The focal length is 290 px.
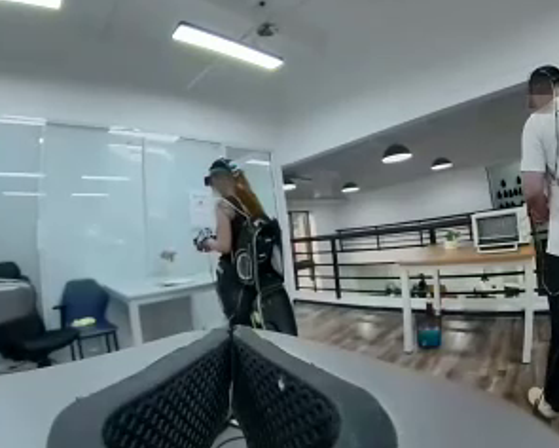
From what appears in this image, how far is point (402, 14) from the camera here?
271.5cm

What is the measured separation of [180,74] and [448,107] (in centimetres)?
313.2

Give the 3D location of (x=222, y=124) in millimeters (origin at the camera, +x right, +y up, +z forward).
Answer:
(-740, 1328, 3602)

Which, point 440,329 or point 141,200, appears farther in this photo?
point 141,200

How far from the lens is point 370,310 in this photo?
138.81 inches

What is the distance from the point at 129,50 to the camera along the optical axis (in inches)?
107.75

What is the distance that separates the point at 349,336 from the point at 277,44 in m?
3.465

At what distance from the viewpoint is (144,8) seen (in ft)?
7.375

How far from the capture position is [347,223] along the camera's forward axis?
6.336m

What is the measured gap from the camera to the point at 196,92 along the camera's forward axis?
3351 millimetres

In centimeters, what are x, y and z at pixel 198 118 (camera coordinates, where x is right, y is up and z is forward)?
(-101.3, 133.1, 334.8)

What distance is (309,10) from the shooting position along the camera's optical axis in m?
2.865

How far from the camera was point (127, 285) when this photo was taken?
2.221 meters

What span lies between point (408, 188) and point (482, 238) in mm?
4510

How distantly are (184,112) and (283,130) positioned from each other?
1.608 metres

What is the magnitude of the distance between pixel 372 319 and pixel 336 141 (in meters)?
2.189

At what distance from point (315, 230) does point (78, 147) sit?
4796 mm

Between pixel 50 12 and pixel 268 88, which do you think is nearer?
pixel 50 12

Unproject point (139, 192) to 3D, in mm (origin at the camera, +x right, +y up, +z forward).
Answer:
(-1472, 312, 2763)

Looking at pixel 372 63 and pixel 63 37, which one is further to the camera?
pixel 372 63

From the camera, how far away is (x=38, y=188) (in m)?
2.072
